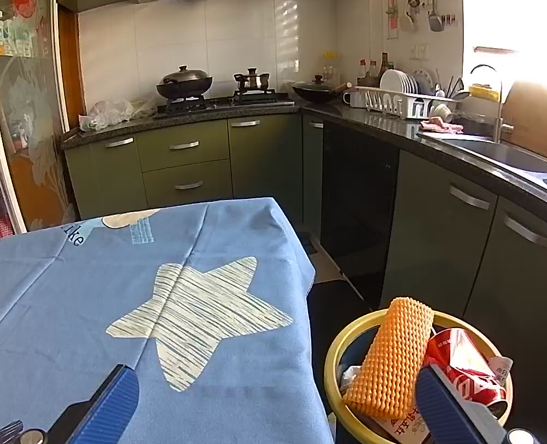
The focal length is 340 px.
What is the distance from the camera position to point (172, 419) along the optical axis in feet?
0.790

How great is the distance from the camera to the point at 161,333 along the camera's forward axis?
13.36 inches

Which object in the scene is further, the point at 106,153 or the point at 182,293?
the point at 106,153

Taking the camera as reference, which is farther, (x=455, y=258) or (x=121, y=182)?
(x=121, y=182)

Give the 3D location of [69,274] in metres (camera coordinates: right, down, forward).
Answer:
(-0.322, 0.072, 0.457)

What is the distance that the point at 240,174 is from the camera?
69.83 inches

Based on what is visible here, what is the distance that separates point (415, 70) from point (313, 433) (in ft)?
5.712

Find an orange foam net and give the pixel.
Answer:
(392, 357)

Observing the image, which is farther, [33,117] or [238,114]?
[238,114]

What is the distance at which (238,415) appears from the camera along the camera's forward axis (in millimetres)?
245

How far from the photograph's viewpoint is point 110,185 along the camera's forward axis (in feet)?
5.280

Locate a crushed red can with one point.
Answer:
[466,371]

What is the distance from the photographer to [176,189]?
67.56 inches

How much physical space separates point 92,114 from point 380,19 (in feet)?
5.722

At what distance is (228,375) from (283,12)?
2261 mm

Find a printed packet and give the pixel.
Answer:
(406, 428)

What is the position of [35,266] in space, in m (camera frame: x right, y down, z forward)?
(-0.420, 0.061, 0.483)

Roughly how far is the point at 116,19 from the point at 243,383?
2.240m

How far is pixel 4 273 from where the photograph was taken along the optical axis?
1.530 ft

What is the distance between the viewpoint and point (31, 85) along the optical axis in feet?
3.754
